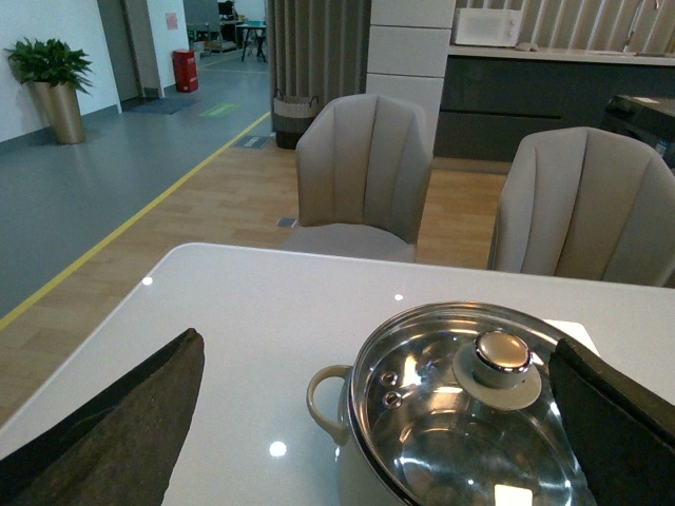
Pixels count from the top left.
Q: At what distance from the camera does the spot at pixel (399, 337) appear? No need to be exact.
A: Around 42 cm.
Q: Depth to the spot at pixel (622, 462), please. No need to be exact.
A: Around 8 cm.
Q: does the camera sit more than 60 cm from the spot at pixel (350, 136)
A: yes
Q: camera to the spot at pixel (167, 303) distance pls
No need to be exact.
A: That's 70 cm.
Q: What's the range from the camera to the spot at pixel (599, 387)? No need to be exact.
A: Estimated at 8 cm.
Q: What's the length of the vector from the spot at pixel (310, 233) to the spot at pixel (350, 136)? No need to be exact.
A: I get 37 cm.
